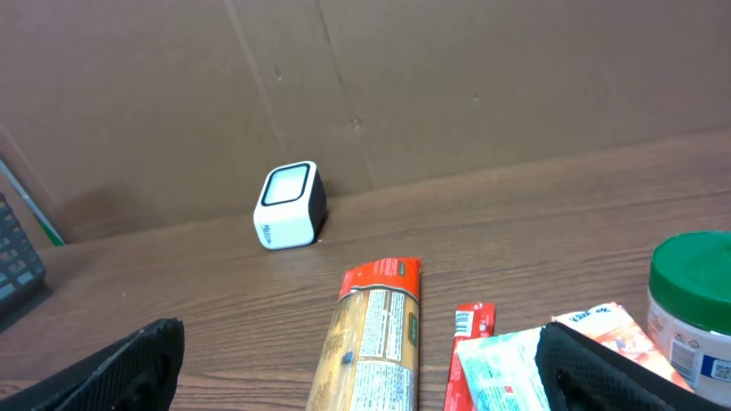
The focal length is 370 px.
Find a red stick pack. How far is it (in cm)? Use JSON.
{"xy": [468, 336], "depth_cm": 30.2}
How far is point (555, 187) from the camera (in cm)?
48.4
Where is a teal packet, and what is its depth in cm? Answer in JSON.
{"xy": [501, 371], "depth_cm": 24.7}
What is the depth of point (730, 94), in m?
0.475
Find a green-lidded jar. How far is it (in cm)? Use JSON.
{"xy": [691, 303], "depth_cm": 19.8}
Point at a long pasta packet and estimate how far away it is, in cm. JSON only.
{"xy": [375, 341], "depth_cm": 29.0}
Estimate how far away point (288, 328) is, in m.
0.389
